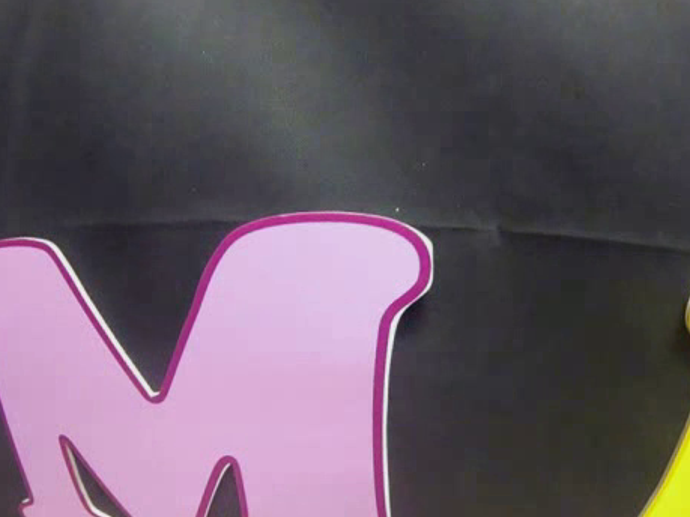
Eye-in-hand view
range to pixel column 618, row 433: 10.1 inches
pixel column 235, row 166 z distance from camera: 10.2 inches
depth to pixel column 247, row 154: 10.2 inches
viewer distance to pixel column 635, row 179: 9.3 inches
line length pixel column 235, row 166 to pixel column 450, row 495: 10.4 inches
